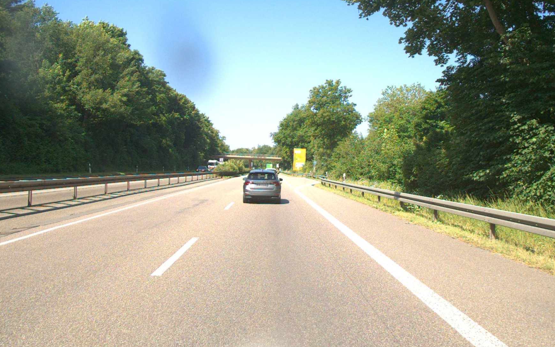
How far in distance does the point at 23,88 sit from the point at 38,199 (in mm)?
37470

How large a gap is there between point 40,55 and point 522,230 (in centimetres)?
7092

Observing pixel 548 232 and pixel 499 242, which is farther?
pixel 499 242

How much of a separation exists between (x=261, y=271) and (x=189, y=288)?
1.54 metres

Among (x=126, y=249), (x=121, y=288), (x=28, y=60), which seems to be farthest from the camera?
(x=28, y=60)

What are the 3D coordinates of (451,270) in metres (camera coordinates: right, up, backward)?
(2.75, -1.47, -8.14)

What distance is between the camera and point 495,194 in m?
15.4

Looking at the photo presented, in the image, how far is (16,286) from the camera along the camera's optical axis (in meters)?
6.69

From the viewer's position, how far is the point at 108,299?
6.11 m

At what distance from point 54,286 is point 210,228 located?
696 cm

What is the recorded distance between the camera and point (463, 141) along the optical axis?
1602 centimetres

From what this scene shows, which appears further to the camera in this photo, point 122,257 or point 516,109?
point 516,109

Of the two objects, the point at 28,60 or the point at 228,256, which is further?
the point at 28,60

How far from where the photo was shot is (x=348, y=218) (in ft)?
54.8

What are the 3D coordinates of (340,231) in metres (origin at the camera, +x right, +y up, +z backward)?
(1.62, -1.40, -13.18)

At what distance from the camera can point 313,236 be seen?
11984 millimetres

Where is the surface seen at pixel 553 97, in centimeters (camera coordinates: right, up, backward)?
(767, 202, -1423)

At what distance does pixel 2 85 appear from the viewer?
43085 millimetres

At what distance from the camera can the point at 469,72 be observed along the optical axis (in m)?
16.7

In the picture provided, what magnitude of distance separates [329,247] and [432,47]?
1365 cm

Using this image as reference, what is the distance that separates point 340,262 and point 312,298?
8.30ft

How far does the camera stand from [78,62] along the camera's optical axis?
69.4 meters

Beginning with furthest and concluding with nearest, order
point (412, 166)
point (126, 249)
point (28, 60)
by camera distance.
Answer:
point (28, 60) → point (412, 166) → point (126, 249)
